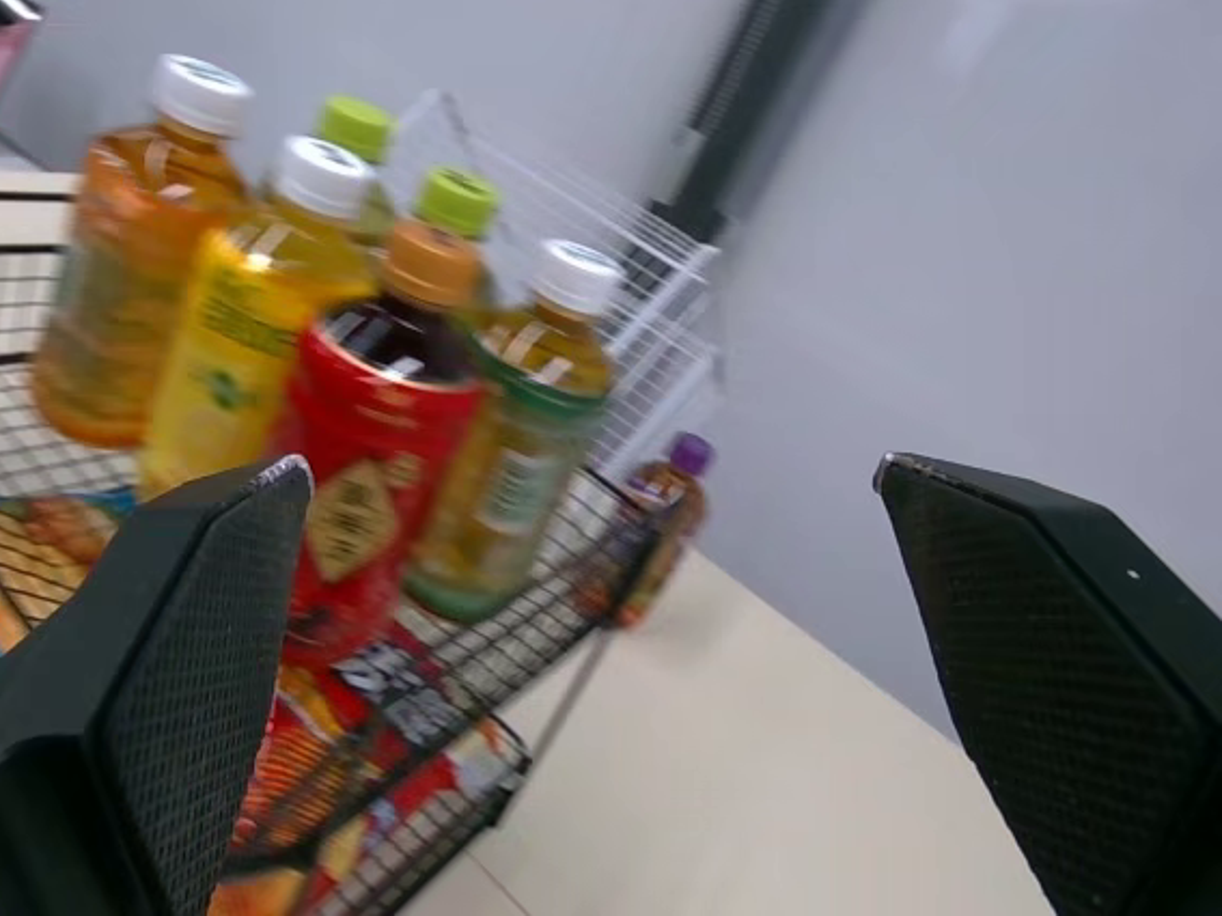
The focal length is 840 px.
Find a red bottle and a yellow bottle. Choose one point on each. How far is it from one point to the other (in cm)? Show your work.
Red bottle: pixel (386, 393), depth ≈ 24.6 cm
Yellow bottle: pixel (285, 264), depth ≈ 26.6 cm
Gap in the image plane ≈ 5.5 cm
Depth gap = 26.6 − 24.6 = 2.0 cm
Distance = √(gap in the image plane² + depth gap²) = √(5.5² + 2.0²) = 5.9 cm
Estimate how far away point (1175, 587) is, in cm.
6.6
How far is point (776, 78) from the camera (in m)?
0.747
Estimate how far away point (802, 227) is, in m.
0.762
